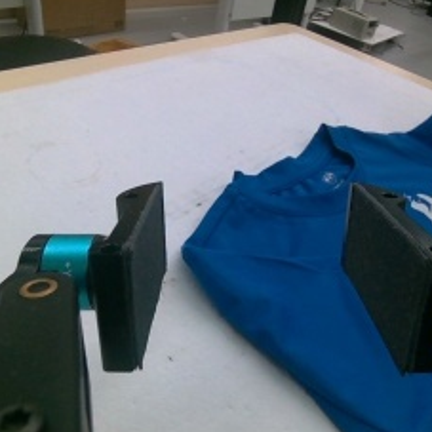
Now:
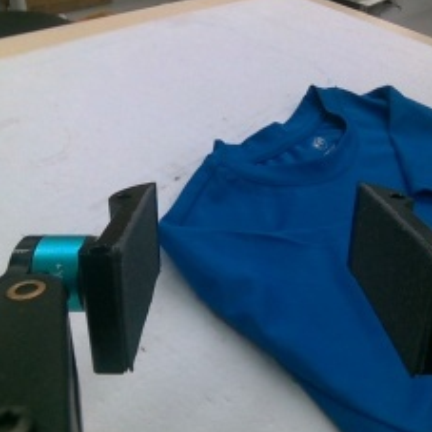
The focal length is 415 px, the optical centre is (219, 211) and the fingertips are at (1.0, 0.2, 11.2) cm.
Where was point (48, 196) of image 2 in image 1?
[82, 215]
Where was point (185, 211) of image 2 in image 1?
[207, 235]
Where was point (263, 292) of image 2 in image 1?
[279, 311]
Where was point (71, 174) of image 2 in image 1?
[102, 195]
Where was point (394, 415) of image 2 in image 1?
[397, 427]
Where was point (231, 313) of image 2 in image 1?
[250, 329]
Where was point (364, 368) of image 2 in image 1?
[370, 383]
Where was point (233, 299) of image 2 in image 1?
[252, 317]
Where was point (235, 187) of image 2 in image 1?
[252, 215]
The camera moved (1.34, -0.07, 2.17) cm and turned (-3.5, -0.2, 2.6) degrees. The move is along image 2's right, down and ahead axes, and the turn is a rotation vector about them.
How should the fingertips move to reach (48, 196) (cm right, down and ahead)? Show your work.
Same point in image 1: (82, 215)
Lens distortion: small
Without the rotation = (82, 215) rotated by (3.5, 0.2, -2.6) degrees = (83, 196)
Parallax in x = 83 − 48 = 35 px
Pixels from centre = 83 − 219 = -136 px
Depth = (focal length × move right − pixels from centre × move ahead) ÷ parallax = (415 × 1.34 − (-136) × 2.17) ÷ 35 = (556.1 − (-295.12)) ÷ 35 = 851.22 ÷ 35 = 24.3 cm
Right of the camera = (x − centre x) × depth ÷ focal length = (48 − 219) × 24.3 ÷ 415 = -10.0 cm
Down from the camera = (y − centre y) × depth ÷ focal length = (196 − 211) × 24.3 ÷ 415 = -0.9 cm
From the fingertips = (right, down, depth) − fingertips = (-10.0, -0.9, 24.3) − (1.0, 0.2, 11.2) = (-11.0, -1.1, 13.1) cm
Would closing now pinch that exact spot? no
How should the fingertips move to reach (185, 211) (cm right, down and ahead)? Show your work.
Same point in image 1: (207, 235)
Lens distortion: small
Without the rotation = (207, 235) rotated by (3.5, 0.2, -2.6) degrees = (209, 210)
Parallax in x = 209 − 185 = 24 px
Pixels from centre = 209 − 219 = -10 px
Depth = (focal length × move right − pixels from centre × move ahead) ÷ parallax = (415 × 1.34 − (-10) × 2.17) ÷ 24 = (556.1 − (-21.7)) ÷ 24 = 577.8 ÷ 24 = 24.1 cm
Right of the camera = (x − centre x) × depth ÷ focal length = (185 − 219) × 24.1 ÷ 415 = -2.0 cm
Down from the camera = (y − centre y) × depth ÷ focal length = (211 − 211) × 24.1 ÷ 415 = 0.0 cm
From the fingertips = (right, down, depth) − fingertips = (-2.0, 0.0, 24.1) − (1.0, 0.2, 11.2) = (-3.0, -0.2, 12.9) cm
Would closing now pinch that exact spot? no
